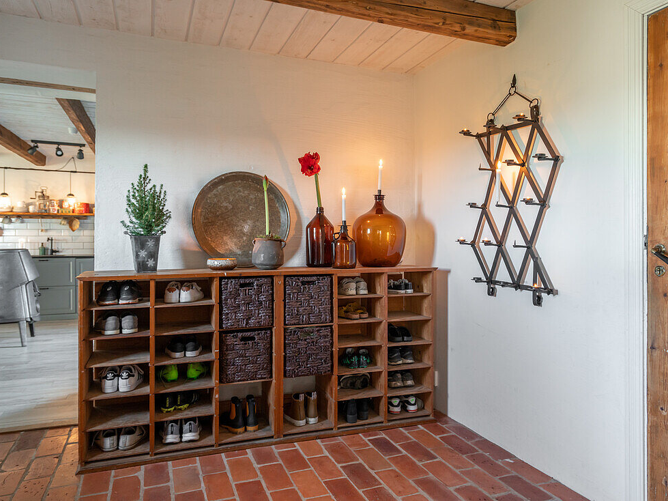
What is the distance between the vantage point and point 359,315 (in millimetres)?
2984

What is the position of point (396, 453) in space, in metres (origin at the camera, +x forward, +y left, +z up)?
(2.58, -0.35, -1.13)

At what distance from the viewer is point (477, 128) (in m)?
2.81

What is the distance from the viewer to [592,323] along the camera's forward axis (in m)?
2.12

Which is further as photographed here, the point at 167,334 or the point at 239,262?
the point at 239,262

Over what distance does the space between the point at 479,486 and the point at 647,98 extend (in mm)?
1866

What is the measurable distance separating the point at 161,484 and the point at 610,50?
2854 millimetres

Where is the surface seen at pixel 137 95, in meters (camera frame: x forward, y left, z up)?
(2.80, 1.21, 0.95)

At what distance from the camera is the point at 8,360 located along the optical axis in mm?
4415

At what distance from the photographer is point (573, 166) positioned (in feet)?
7.21

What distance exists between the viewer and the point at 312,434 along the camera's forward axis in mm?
2789

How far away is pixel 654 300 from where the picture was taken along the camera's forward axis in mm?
1862

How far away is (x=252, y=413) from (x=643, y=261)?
215cm

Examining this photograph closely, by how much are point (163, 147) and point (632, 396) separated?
109 inches

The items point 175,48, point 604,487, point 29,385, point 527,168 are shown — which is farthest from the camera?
point 29,385

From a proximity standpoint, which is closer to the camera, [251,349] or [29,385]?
[251,349]

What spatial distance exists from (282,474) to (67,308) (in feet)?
18.8

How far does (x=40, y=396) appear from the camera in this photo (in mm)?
3388

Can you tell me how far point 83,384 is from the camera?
2.35m

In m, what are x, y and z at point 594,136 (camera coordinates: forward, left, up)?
(2.09, -1.17, 0.51)

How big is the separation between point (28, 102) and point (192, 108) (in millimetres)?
2382

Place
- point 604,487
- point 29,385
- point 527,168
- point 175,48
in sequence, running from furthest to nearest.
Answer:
1. point 29,385
2. point 175,48
3. point 527,168
4. point 604,487

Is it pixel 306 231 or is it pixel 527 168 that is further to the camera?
pixel 306 231
